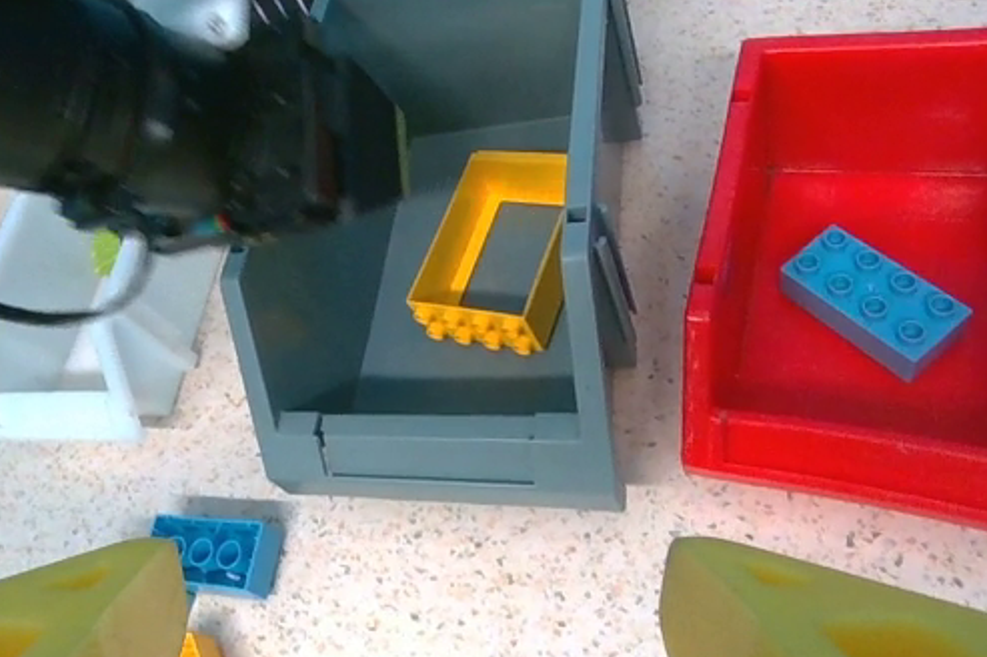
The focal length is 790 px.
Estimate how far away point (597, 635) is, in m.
0.306
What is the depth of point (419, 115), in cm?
47.4
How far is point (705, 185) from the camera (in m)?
0.399
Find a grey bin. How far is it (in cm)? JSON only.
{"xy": [447, 457], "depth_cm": 31.2}
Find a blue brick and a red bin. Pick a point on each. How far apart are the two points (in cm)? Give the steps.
Blue brick: pixel (873, 299), depth ≈ 31.2 cm
Red bin: pixel (727, 439), depth ≈ 28.8 cm
Difference across the image ≈ 8.6 cm
Depth difference = 31.2 - 28.8 = 2.4 cm
Total distance = √(difference across the image² + depth difference²) = √(8.6² + 2.4²) = 8.9 cm
